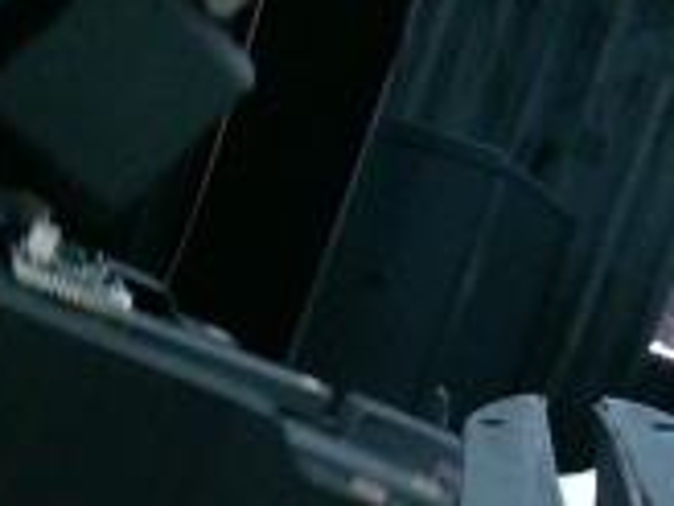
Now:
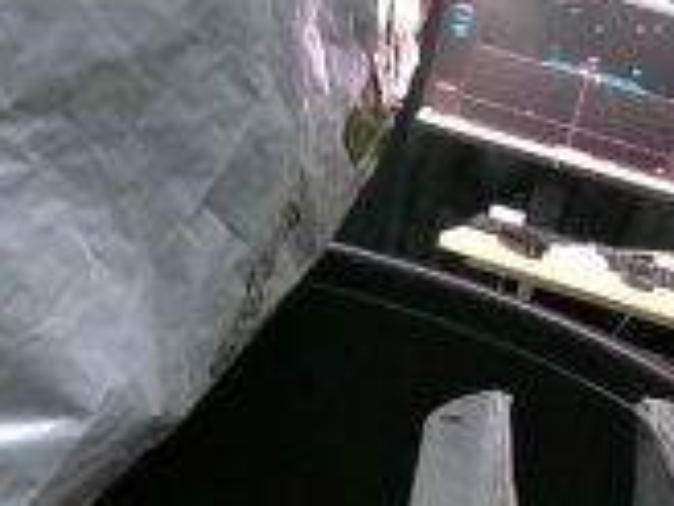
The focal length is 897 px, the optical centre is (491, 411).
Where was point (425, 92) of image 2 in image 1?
[656, 327]
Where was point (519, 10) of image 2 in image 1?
out of view
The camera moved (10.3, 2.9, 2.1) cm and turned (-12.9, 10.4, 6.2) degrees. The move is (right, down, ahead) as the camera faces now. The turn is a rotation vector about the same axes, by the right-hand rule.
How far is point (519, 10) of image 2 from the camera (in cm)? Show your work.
Match in image 1: out of view, so can't triangulate
Estimated depth: about 173.3 cm
